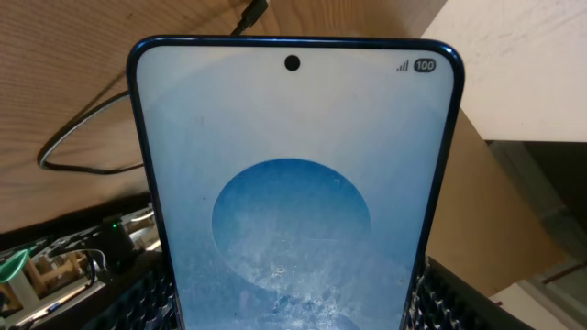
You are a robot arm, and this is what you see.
The camera sees the spot at (512,139) at a depth of 75.4 centimeters.
The spot at (153,63) has a depth from the camera of 6.5 centimeters.
From where the picture was taken, the spot at (363,28) is about 45.8 centimeters away.
The spot at (71,189) is more remote from the camera than the spot at (395,240) by 27.5 centimeters.
As far as I can tell, the spot at (331,130) is 6.8 centimeters from the camera.
